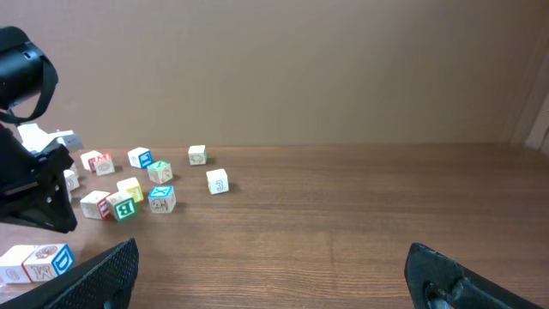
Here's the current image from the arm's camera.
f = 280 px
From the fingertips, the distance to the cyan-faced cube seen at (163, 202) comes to fourteen inches.
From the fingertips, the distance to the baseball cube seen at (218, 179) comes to fifteen inches.
